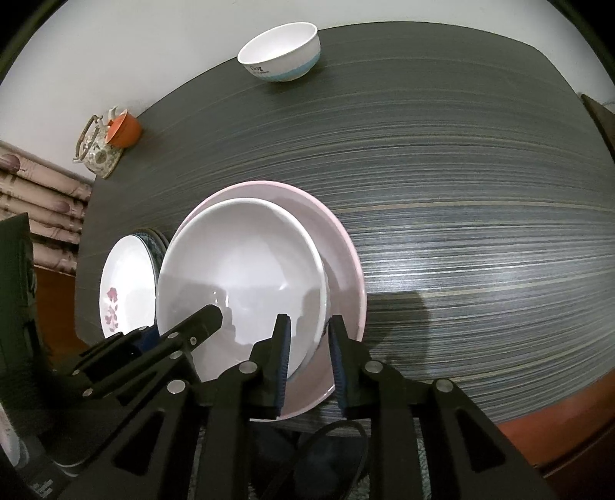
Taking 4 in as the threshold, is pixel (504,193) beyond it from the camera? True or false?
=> True
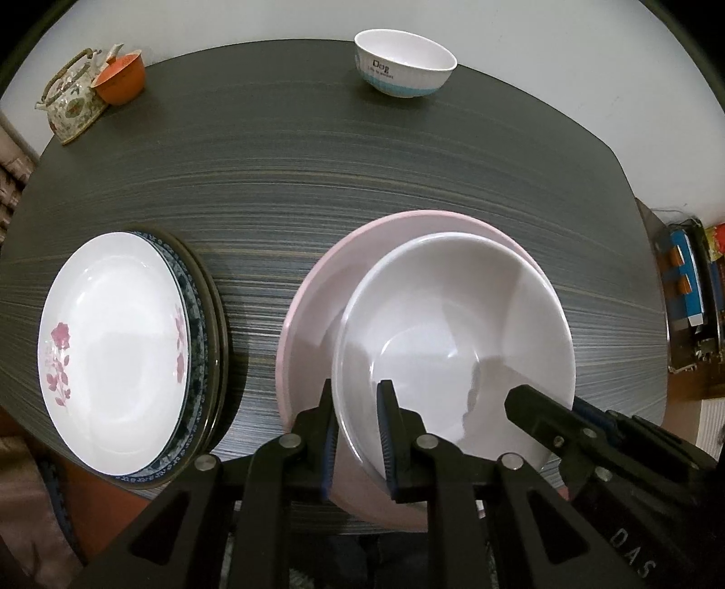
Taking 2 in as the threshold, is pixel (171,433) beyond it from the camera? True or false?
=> True
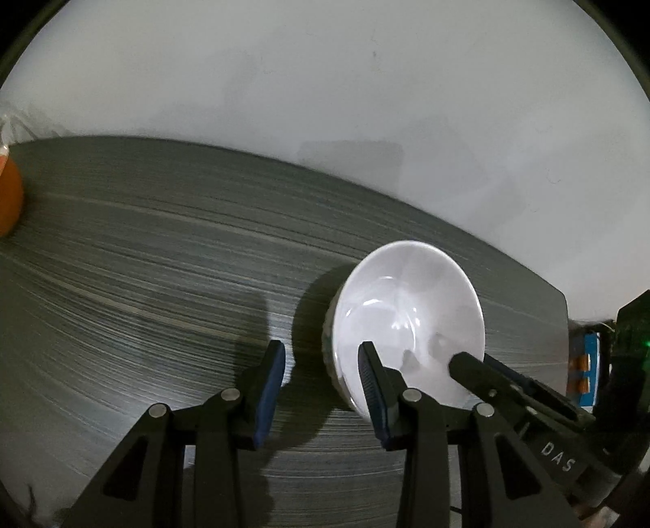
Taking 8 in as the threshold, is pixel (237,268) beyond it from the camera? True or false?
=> False
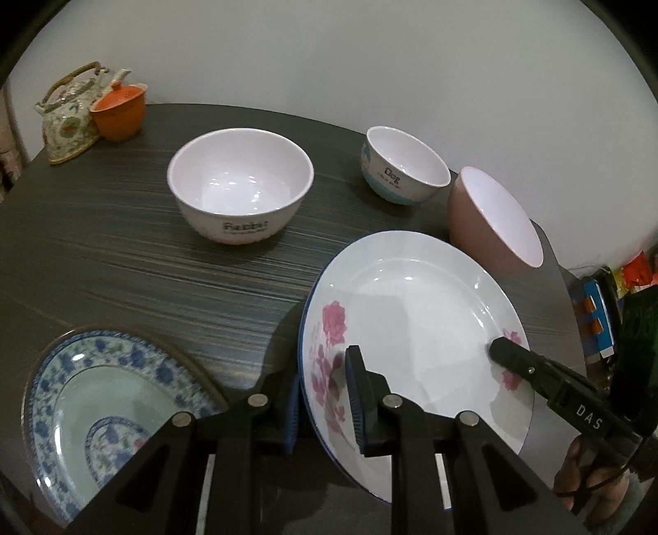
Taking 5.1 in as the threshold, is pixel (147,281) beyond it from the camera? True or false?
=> True
